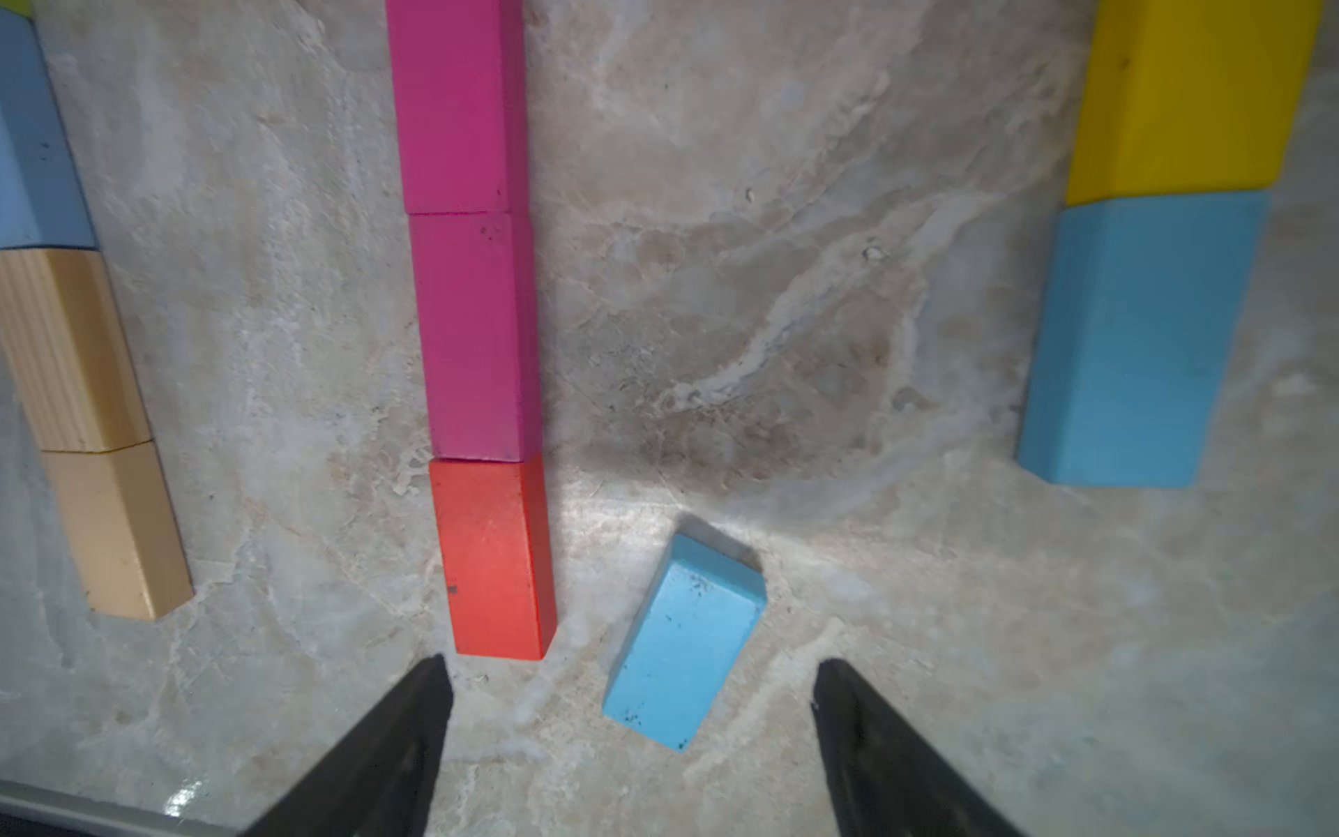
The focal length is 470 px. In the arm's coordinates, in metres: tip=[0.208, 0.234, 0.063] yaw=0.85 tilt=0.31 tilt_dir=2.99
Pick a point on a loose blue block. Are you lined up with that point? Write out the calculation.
Loose blue block: at (681, 637)
Going straight down, the gripper lands at: (667, 582)
Gap right in the image ≈ 0.005 m
Gap up in the image ≈ -0.016 m
Image right, in the arm's axes = (cos(yaw), sin(yaw)) = (cos(0.85), sin(0.85)) = (0.660, 0.751)
Image up, in the arm's axes = (-sin(yaw), cos(yaw)) = (-0.751, 0.660)
Move = gap right × image right + gap up × image up = 0.005 × (0.660, 0.751) + (-0.016) × (-0.751, 0.660) = (0.015, -0.007) m
New position = tip + move = (0.208, 0.234) + (0.015, -0.007) = (0.223, 0.227) m
Length of the move = √(0.015² + (-0.007)²) = 0.017 m
Lined up (within 0.02 m)? 0.017 < 0.02, so yes
